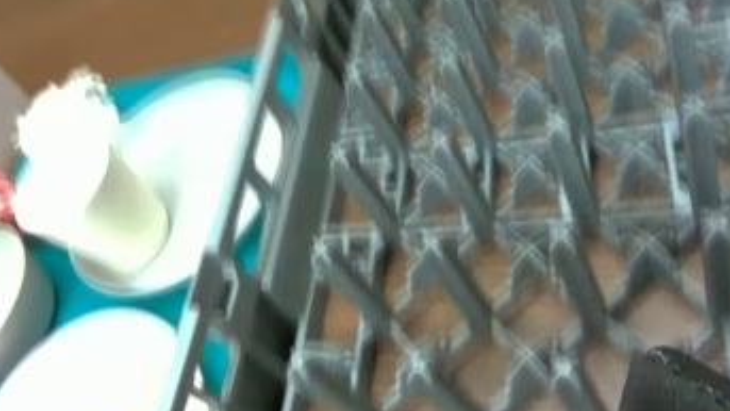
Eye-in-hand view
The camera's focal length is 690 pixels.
(1) What lateral offset do the fingertips have to make up to be aligned with the large grey plastic dishwasher rack at [631, 13]? I need it in inches. Roughly is fine. Spell it out.
Solution: right: eight inches
